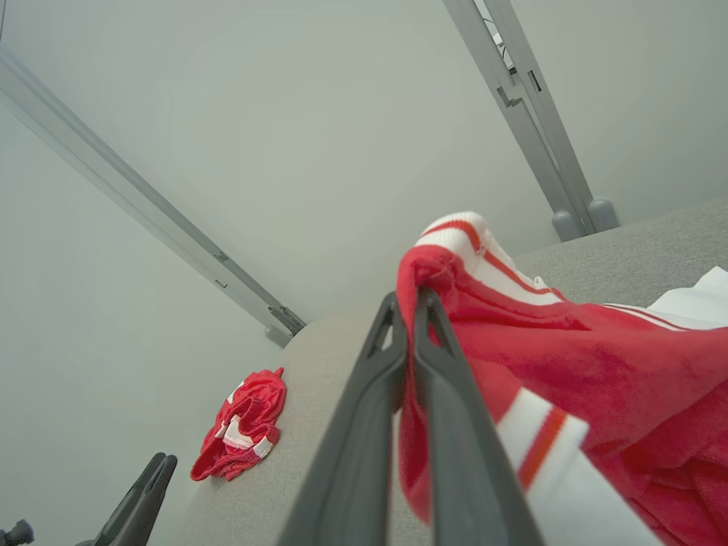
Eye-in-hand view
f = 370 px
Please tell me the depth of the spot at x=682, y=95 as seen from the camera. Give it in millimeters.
474 millimeters
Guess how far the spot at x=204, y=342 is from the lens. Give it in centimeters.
108.6 centimeters
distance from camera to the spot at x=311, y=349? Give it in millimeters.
623 millimeters
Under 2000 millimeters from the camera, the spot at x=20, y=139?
yes
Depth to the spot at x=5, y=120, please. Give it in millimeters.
875 millimeters
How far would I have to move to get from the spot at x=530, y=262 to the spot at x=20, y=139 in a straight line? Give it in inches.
44.1 inches
